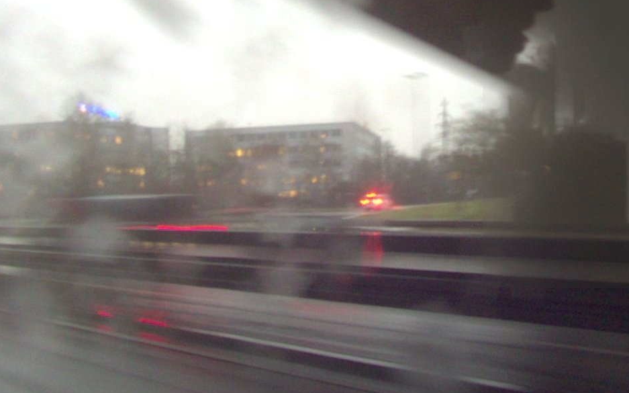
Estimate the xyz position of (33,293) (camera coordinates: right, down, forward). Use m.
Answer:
(-5.10, 1.71, 12.17)

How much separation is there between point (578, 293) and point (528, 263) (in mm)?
602

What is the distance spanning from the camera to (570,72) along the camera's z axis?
698 inches

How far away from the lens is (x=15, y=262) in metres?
12.3

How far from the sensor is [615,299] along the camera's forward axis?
209 inches

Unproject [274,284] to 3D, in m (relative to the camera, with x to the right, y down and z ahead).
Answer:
(-0.48, 1.00, 7.86)

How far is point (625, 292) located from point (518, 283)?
1098mm

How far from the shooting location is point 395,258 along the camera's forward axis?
695 cm

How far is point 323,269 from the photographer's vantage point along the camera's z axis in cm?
787

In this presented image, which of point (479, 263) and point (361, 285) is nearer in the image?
point (479, 263)

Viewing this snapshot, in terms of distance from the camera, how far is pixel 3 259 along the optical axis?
41.5 ft

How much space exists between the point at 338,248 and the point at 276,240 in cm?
99

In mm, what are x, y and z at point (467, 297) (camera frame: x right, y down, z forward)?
(1428, 923, 6234)

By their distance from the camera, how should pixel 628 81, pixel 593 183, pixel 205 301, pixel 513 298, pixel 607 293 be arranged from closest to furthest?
pixel 607 293 < pixel 513 298 < pixel 205 301 < pixel 593 183 < pixel 628 81

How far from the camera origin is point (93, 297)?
11273mm

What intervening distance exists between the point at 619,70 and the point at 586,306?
1893 cm

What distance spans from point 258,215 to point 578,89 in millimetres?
11204

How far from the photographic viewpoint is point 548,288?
5.91 meters

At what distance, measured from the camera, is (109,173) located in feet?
241

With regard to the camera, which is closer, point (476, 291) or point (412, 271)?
point (476, 291)

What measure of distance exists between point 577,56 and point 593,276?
13.7 meters

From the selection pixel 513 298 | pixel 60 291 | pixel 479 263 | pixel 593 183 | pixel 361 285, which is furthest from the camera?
pixel 593 183

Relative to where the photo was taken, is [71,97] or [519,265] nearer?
[519,265]
